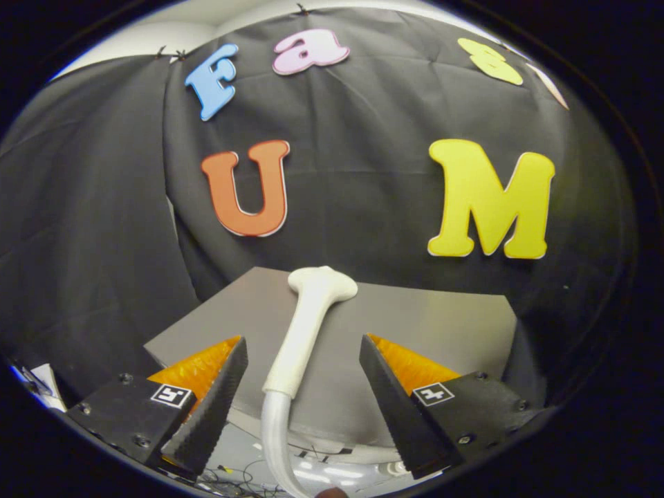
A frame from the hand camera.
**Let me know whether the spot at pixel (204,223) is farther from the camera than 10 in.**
yes

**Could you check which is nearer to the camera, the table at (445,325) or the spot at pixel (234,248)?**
the table at (445,325)

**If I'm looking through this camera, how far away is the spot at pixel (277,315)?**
25.1 cm

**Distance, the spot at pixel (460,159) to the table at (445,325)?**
36.8 cm

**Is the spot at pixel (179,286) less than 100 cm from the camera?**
yes

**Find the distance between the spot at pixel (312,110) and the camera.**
38.5 cm

